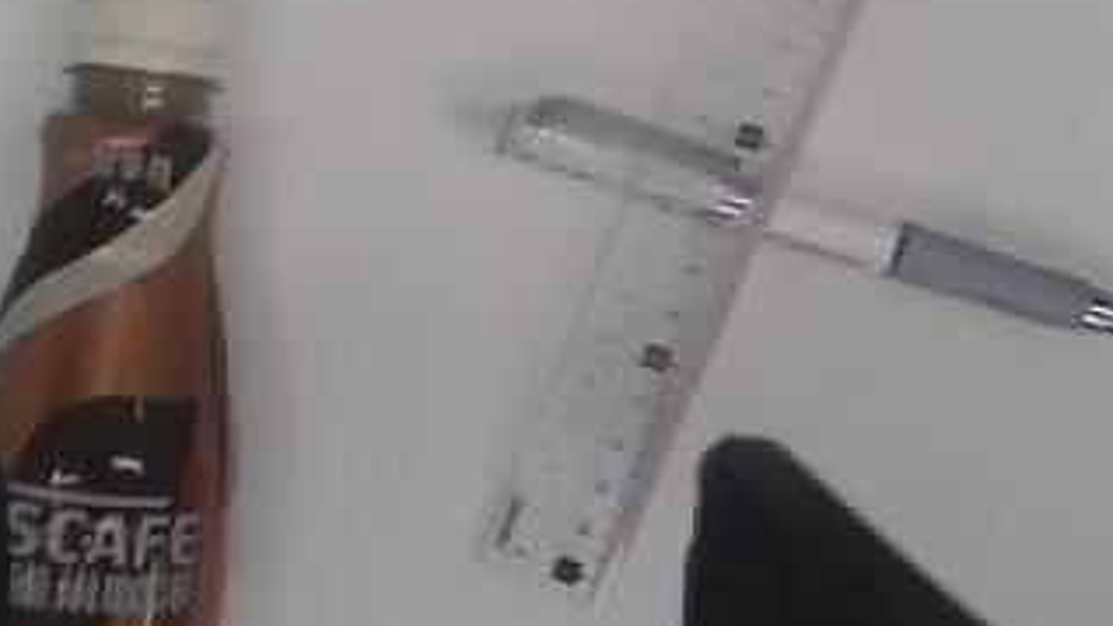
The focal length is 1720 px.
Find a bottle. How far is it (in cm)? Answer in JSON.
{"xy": [99, 382], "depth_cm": 32.1}
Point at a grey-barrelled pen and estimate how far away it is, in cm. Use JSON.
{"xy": [561, 134], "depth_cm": 36.0}
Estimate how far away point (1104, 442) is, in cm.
35.9
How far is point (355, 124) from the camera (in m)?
0.37
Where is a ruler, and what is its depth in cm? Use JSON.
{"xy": [747, 99], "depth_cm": 35.8}
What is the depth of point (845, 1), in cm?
36.0
